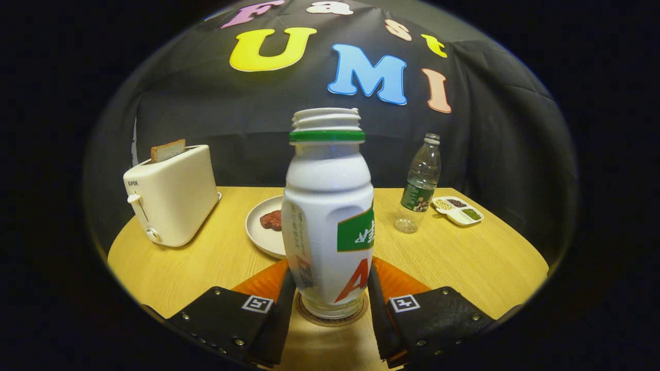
Which of the spot at pixel (279, 79) or the spot at pixel (221, 204) is the shorter distance from the camera? Reply in plain English.
When the spot at pixel (279, 79) and the spot at pixel (221, 204) are compared by distance to the camera, the closer is the spot at pixel (221, 204).

Which of the spot at pixel (282, 276) or the spot at pixel (319, 213) is the shorter distance from the camera? Reply in plain English.
When the spot at pixel (282, 276) and the spot at pixel (319, 213) are compared by distance to the camera, the closer is the spot at pixel (319, 213).

Which of the spot at pixel (340, 224) or the spot at pixel (427, 201) is the shorter distance from the camera? Reply in plain English.
When the spot at pixel (340, 224) and the spot at pixel (427, 201) are compared by distance to the camera, the closer is the spot at pixel (340, 224).

Depth of the spot at pixel (349, 282) from the viewer? Roughly is fine. Reply in plain English.
From the lens, the spot at pixel (349, 282) is about 9 centimeters away.

need distance the spot at pixel (340, 224) to the spot at pixel (279, 79)
Roughly is fine. Reply in plain English.
Taking depth into account, the spot at pixel (340, 224) and the spot at pixel (279, 79) are 60 centimeters apart.

distance the spot at pixel (349, 282) and the spot at pixel (427, 201)
Roughly is fine. Reply in plain English.
The spot at pixel (349, 282) and the spot at pixel (427, 201) are 26 centimeters apart.

